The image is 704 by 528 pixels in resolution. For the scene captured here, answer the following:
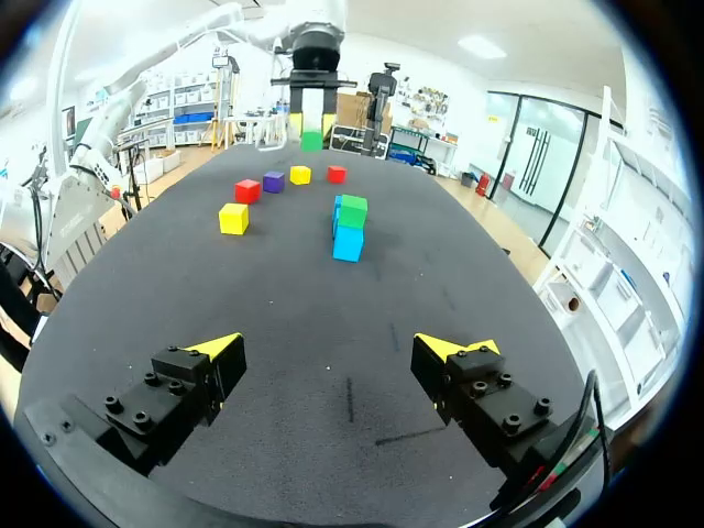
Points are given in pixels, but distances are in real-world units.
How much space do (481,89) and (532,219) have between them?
297.2 centimetres

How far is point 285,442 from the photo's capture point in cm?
10.9

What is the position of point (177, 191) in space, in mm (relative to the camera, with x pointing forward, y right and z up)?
(352, -300, 121)

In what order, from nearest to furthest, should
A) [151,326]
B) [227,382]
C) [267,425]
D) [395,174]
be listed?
[227,382]
[267,425]
[151,326]
[395,174]

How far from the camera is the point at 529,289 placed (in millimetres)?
286

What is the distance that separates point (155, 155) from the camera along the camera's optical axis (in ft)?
7.70

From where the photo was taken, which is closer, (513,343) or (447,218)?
(513,343)

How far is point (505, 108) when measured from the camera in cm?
300.5

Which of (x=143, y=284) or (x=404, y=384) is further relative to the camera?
(x=143, y=284)

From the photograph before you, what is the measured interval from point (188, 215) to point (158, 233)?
0.198ft

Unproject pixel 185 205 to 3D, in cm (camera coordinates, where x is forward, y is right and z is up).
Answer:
(31.9, -25.0, 8.4)

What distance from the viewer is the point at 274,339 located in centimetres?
17.4

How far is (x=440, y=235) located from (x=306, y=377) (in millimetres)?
318

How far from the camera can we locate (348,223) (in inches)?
10.18

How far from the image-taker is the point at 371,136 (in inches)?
95.02

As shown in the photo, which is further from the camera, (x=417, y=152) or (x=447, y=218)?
(x=417, y=152)

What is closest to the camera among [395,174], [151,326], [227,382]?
[227,382]

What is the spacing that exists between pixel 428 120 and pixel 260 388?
5032 millimetres

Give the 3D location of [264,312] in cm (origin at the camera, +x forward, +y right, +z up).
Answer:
(19.3, -6.3, -5.0)

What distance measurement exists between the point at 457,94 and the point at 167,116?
5.95 meters

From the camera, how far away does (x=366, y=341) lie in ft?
0.61

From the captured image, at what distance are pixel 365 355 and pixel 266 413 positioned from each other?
9.0 cm

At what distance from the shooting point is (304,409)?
132 mm
